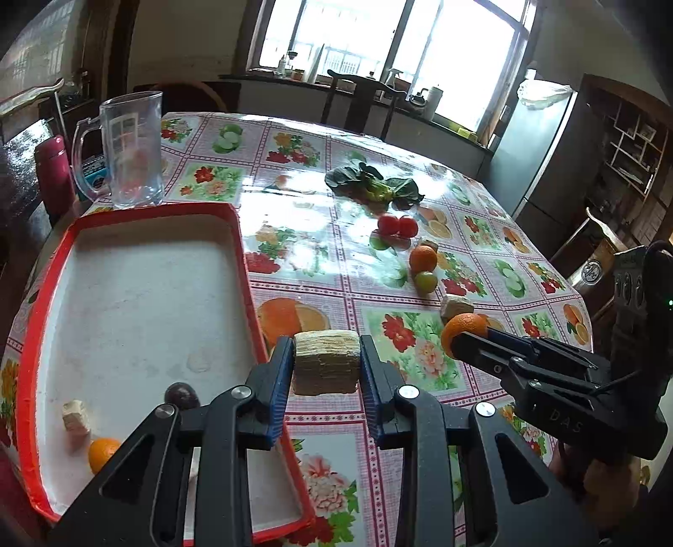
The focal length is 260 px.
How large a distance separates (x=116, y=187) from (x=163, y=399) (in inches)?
10.19

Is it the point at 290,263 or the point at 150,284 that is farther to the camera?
the point at 290,263

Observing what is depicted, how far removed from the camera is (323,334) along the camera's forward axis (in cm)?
11.8

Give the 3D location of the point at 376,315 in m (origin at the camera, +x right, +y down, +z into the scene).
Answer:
(0.052, 0.039, 0.250)

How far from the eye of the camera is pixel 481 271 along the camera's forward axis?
1.200ft

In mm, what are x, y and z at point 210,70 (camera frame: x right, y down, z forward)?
(-696, -1271, 1103)

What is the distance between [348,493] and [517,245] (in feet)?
1.88

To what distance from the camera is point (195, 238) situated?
25.4 centimetres

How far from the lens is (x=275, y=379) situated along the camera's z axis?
0.09 metres

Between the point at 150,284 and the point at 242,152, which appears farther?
the point at 242,152

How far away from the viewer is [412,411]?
7.0 centimetres

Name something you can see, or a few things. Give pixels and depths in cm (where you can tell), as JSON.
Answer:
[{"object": "small pale chunk", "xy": [76, 417]}, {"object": "red-rimmed tray", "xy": [237, 253], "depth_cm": 24.0}, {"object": "dark plum", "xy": [181, 396], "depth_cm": 13.0}, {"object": "orange", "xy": [102, 452]}, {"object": "pale layered block", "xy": [327, 363], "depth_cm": 10.8}, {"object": "flowered tablecloth", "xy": [319, 261], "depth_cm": 28.3}]

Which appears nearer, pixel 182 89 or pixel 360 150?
pixel 360 150

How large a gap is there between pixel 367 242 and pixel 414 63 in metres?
1.71

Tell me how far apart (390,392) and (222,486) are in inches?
2.37

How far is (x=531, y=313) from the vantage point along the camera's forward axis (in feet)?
1.03

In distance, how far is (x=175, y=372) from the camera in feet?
0.52

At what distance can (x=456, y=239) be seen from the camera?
0.41 metres
